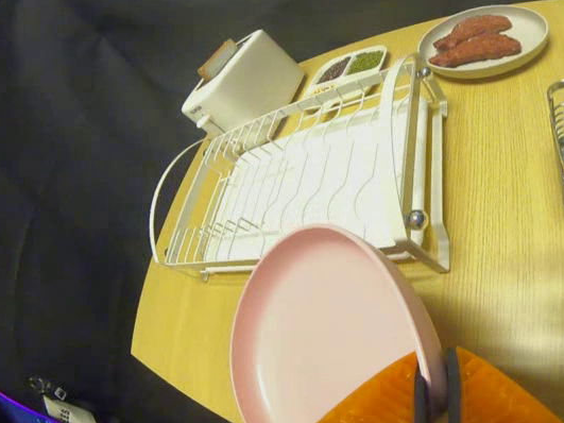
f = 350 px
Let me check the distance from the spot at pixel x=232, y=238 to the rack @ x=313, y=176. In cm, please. 16.3 cm
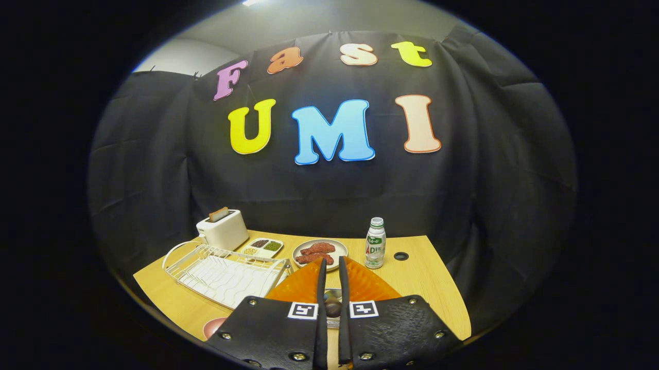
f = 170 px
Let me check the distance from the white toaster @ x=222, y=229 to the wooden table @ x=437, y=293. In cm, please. 78.1 cm
